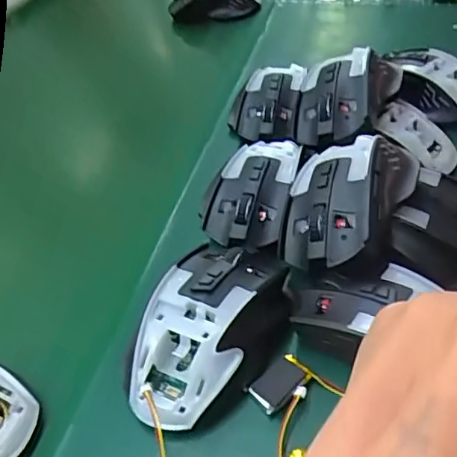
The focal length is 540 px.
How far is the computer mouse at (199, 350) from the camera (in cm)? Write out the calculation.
Edge pixels: (206, 244), (206, 425)
Real span ≈ 10.0 cm
Span in the image = 425 - 244 = 181 px
Depth = focal length * real span / span in the image = 540 * 10.0 / 181 = 29.8 cm
